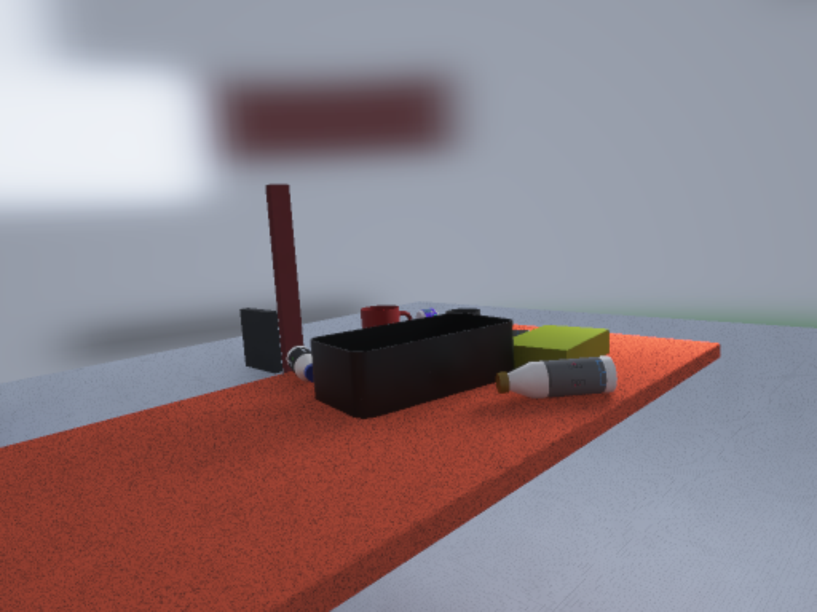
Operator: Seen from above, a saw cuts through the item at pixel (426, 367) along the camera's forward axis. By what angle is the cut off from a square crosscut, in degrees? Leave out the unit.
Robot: 36
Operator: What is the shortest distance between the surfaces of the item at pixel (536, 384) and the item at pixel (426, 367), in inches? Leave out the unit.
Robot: 2
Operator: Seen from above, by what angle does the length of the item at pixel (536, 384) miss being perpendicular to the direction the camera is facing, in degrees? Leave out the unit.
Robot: 4
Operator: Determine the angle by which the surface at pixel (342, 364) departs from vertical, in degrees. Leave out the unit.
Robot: 0
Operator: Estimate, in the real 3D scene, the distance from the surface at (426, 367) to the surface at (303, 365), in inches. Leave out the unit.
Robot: 10
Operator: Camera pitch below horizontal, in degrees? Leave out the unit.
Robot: 8
